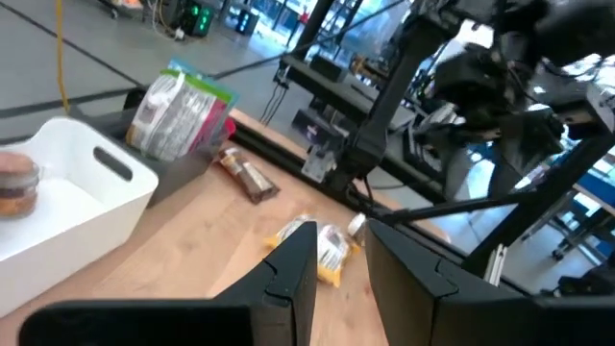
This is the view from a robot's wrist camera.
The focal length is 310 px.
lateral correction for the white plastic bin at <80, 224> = Left
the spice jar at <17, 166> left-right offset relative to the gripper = 11.0 in left
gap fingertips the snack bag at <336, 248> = 14.4 in
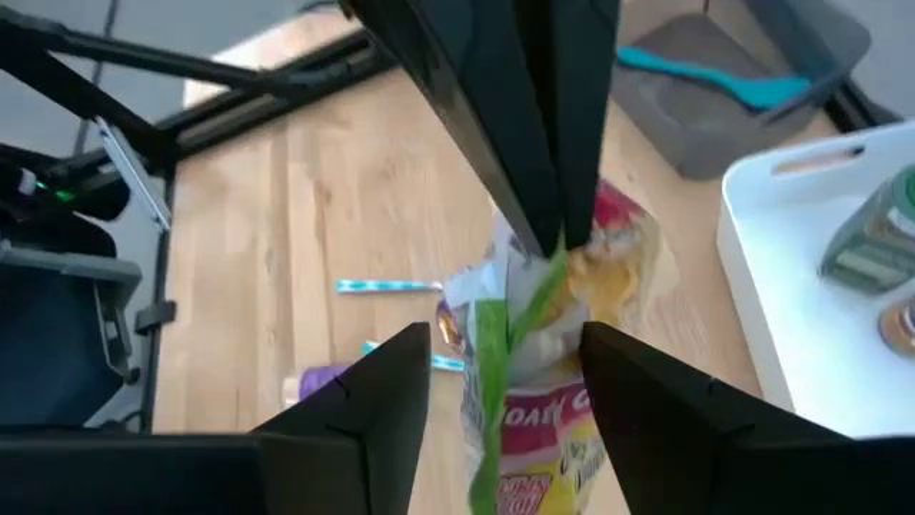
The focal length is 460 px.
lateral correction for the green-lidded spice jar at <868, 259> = Right
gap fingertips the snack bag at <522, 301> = 0.9 in
